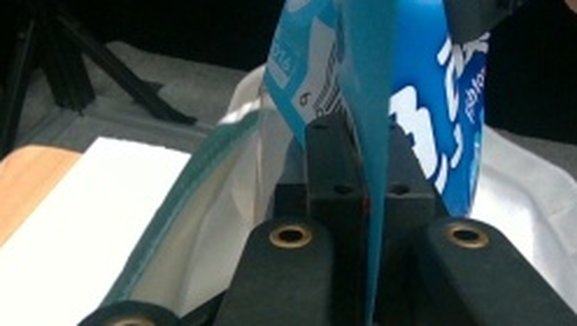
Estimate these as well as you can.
| estimated depth of point (385, 271) | 0.08 m |
| camera-nearest of point (115, 98) and point (561, 124) | Point (561, 124) |
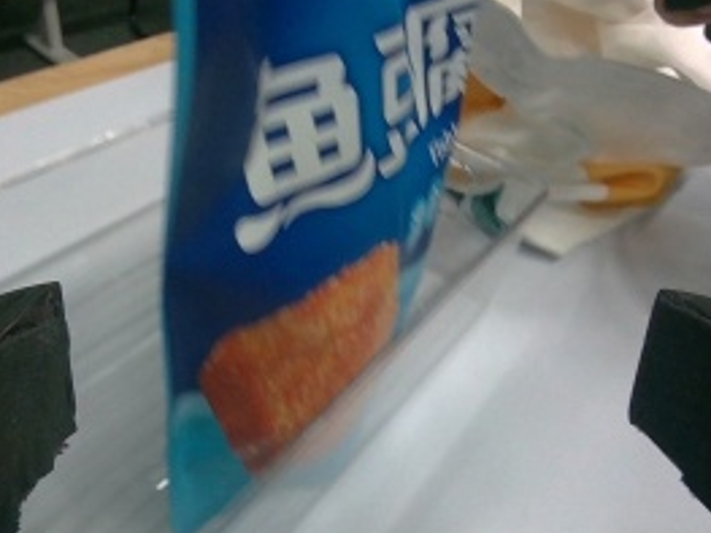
| estimated depth of point (633, 150) | 0.35 m |
| camera-nearest of point (301, 518) and point (604, 363) | Point (301, 518) |
